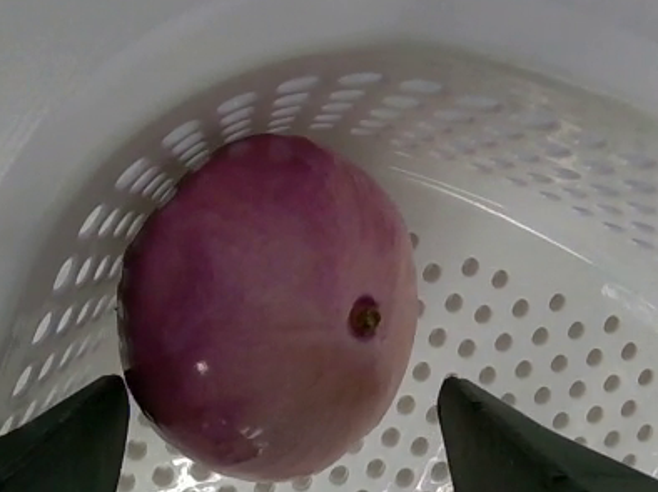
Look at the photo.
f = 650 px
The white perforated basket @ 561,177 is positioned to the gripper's right.
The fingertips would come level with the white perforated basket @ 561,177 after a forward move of 5 cm.
